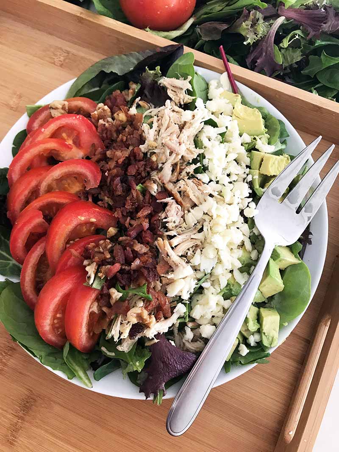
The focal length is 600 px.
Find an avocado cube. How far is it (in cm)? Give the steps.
Pixel: (271, 280)
Edges: (269, 296), (273, 260)
Size in the image = sqrt((273 - 269)^2 + (296 - 260)^2) = 36 px
Actual size ≈ 2.7 cm
Distance from the camera = focal length * actual size / size in the image = 600 * 2.7 / 36 = 45.0 cm
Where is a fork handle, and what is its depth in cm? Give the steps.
Pixel: (214, 355)
Edges: (171, 433), (272, 245)
Size in the image = sqrt((272 - 171)^2 + (433 - 245)^2) = 213 px
Actual size ≈ 14.6 cm
Distance from the camera = focal length * actual size / size in the image = 600 * 14.6 / 213 = 41.1 cm
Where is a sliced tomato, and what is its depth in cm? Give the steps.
Pixel: (56, 305)
Edges: (44, 340), (71, 267)
Size in the image = sqrt((71 - 44)^2 + (340 - 267)^2) = 78 px
Actual size ≈ 5.5 cm
Distance from the camera = focal length * actual size / size in the image = 600 * 5.5 / 78 = 42.3 cm
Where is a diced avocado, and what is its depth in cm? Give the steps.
Pixel: (269, 326)
Edges: (268, 308), (270, 346)
Size in the image = sqrt((270 - 268)^2 + (346 - 308)^2) = 38 px
Actual size ≈ 2.8 cm
Distance from the camera = focal length * actual size / size in the image = 600 * 2.8 / 38 = 44.2 cm
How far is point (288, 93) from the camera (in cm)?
50.8
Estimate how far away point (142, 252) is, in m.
0.424
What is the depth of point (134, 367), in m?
0.418
